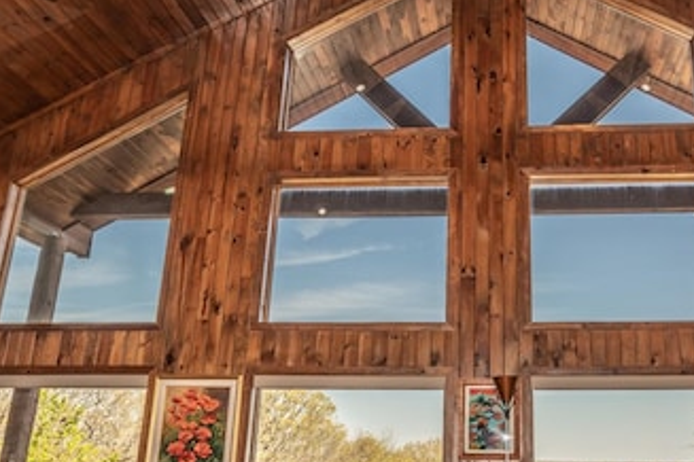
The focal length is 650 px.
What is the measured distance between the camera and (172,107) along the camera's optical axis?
7.47 metres

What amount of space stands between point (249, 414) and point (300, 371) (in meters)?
0.58

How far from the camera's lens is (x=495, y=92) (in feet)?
21.6

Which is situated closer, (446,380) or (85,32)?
(446,380)

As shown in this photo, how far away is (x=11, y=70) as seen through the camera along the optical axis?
7006 mm

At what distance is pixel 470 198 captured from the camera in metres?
6.20

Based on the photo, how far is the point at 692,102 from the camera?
618 centimetres

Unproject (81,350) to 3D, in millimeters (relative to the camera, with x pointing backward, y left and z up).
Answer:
(-6581, 2390, -1132)

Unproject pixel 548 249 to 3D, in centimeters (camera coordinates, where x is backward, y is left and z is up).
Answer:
(-594, -192, -17)

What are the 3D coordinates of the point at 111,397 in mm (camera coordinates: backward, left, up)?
(-6702, 2186, -1611)

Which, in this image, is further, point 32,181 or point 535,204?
point 32,181

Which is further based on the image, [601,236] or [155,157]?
[155,157]

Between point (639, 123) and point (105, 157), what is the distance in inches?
218

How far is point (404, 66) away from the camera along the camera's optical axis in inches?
279

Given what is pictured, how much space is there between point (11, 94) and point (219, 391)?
12.0 feet

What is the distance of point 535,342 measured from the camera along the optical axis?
18.3 ft

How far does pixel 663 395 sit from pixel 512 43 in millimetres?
3884

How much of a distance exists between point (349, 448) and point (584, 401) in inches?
84.2

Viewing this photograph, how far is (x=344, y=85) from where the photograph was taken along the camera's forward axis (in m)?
7.16

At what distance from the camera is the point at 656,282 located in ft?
18.4

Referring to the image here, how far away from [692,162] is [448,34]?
292cm
